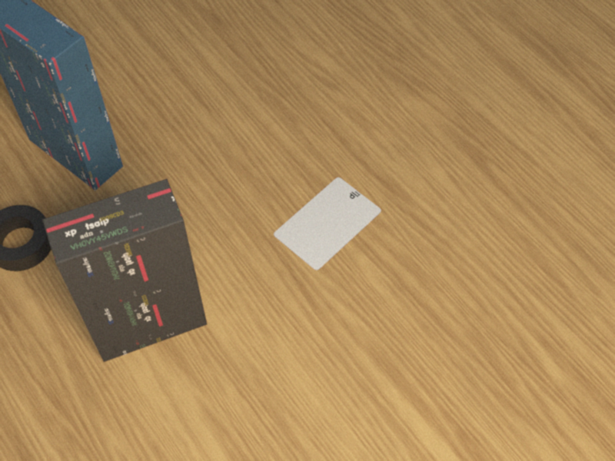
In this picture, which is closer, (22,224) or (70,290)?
(70,290)

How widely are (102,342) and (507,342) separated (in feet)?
1.080

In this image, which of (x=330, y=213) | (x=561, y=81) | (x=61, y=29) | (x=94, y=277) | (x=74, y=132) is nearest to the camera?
(x=94, y=277)

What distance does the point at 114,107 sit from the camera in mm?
898

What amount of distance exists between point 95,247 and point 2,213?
22.8 cm

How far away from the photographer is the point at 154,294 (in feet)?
2.300

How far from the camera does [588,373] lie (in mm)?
751

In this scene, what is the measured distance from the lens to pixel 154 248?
2.132 feet

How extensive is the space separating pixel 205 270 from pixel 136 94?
21.4cm

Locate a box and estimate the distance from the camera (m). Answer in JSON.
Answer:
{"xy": [128, 269], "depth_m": 0.658}

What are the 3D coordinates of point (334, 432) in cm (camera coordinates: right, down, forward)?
(2.1, 15.9, 72.6)

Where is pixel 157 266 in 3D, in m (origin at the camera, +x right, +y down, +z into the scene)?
(-0.108, 0.026, 0.670)

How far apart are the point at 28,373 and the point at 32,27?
27.7cm

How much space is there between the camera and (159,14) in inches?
37.92

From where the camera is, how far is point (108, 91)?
0.909 m

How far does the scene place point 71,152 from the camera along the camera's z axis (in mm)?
816

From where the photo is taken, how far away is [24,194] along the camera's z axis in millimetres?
846

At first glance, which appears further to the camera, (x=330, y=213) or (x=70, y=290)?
(x=330, y=213)
